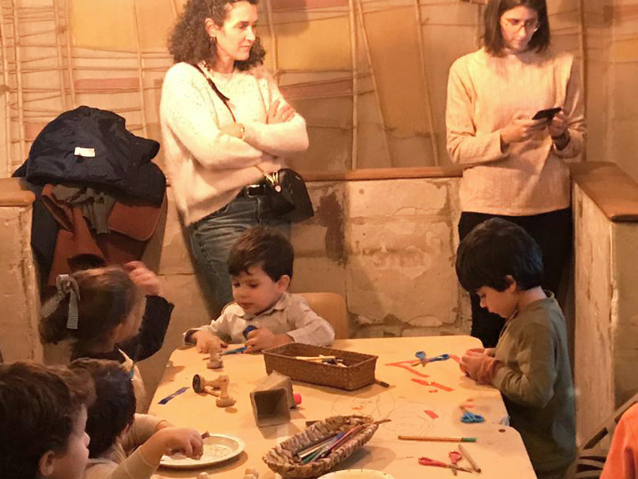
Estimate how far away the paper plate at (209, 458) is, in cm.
248.2
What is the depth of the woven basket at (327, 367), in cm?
299.6
